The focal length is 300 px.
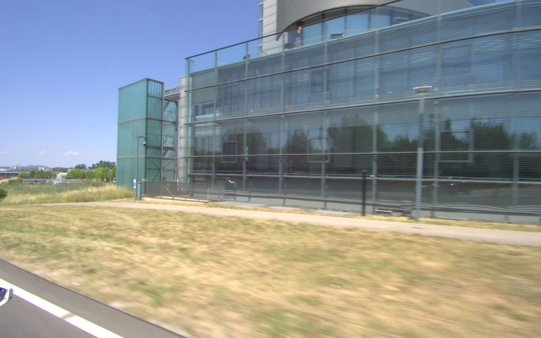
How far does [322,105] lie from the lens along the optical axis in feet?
50.7

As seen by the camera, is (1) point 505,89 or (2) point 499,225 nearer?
(2) point 499,225

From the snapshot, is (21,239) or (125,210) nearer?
(21,239)

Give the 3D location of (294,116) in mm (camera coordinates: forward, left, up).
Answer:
(16715, -1346, 2853)

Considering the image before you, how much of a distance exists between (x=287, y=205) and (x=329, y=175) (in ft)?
9.14

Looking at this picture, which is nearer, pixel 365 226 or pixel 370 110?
pixel 365 226

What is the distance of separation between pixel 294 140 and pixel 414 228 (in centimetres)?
840

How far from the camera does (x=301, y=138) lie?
18.5m

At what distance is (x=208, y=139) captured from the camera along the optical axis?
65.9 feet

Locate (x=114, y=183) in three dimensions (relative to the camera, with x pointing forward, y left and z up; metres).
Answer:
(30.65, 15.94, -1.39)

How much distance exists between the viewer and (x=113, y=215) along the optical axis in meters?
10.9

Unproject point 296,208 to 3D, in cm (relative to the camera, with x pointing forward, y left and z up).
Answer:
(1442, -127, -184)

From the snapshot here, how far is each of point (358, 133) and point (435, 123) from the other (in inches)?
137

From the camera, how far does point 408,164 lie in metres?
13.2

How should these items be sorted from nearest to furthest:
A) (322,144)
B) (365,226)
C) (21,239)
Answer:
1. (21,239)
2. (365,226)
3. (322,144)

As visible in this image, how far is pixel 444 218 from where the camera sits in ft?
39.2

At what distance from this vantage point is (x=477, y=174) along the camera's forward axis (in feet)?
38.7

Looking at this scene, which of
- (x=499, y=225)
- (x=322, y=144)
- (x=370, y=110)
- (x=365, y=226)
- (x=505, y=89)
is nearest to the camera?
(x=365, y=226)

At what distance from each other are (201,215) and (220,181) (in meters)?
9.10

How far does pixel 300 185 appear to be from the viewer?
16466 mm

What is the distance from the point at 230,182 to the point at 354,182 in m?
8.16

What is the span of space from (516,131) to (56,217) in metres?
17.1

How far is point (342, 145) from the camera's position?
1557cm
